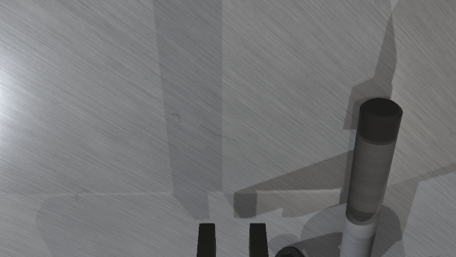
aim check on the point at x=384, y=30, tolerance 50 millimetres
no
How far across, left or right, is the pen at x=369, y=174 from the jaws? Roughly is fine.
right 4 centimetres
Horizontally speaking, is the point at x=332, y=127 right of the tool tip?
yes
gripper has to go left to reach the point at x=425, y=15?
no
